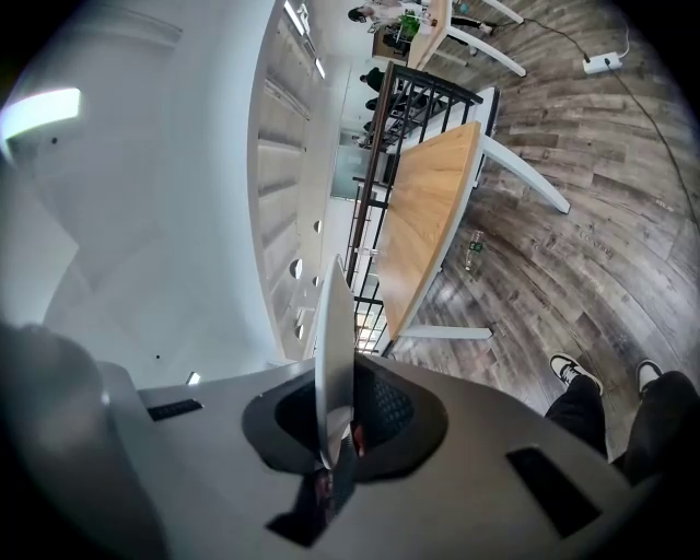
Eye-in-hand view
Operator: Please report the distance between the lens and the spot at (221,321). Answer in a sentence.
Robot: The depth of the spot at (221,321) is 237.9 cm.
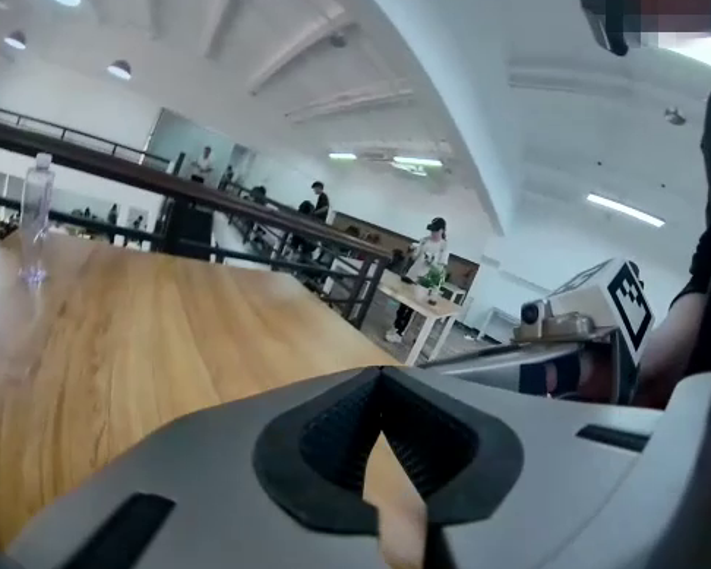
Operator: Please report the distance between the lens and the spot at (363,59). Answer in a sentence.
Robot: The depth of the spot at (363,59) is 193.1 cm.
